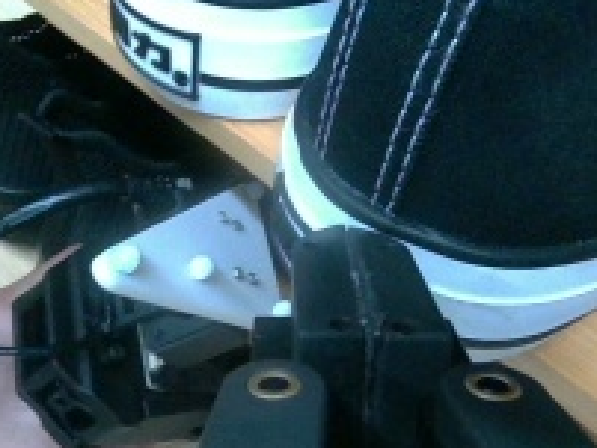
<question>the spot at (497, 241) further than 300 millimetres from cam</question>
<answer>No</answer>
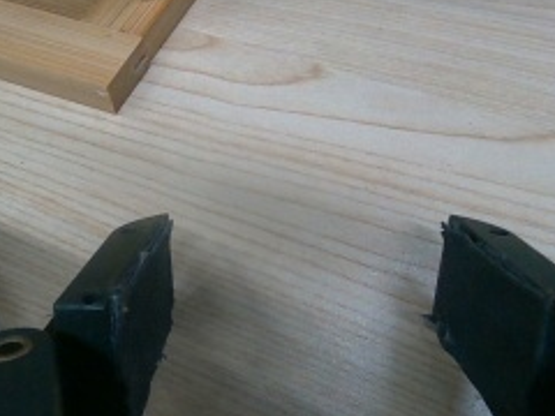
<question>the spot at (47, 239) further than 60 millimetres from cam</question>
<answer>Yes</answer>
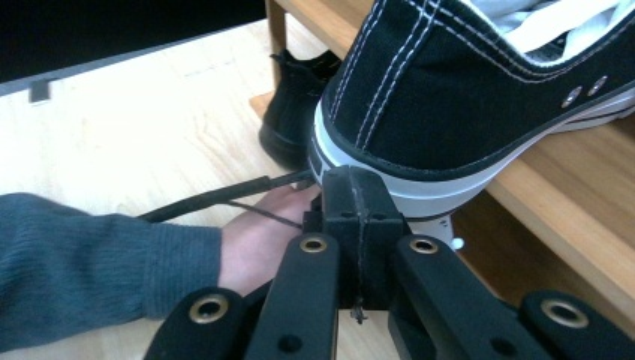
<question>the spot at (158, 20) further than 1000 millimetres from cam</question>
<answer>No</answer>
